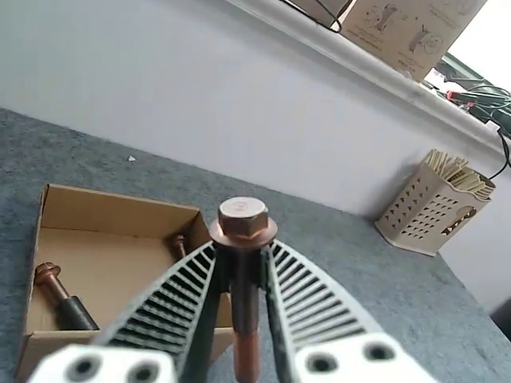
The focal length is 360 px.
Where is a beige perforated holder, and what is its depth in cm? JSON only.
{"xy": [431, 211], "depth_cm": 65.8}
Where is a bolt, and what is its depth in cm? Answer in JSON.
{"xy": [243, 231], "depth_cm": 10.6}
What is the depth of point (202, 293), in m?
0.099
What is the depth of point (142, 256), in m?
0.370
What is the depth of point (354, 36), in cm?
54.0
